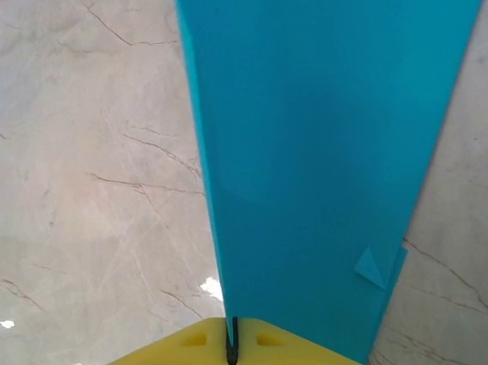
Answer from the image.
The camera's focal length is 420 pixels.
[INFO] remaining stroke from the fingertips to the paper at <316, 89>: 3.7 centimetres.
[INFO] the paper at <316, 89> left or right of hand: Right.
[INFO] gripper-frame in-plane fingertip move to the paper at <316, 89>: Right 2.1 centimetres; up 4.8 centimetres.
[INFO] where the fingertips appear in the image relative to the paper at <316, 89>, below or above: Below.
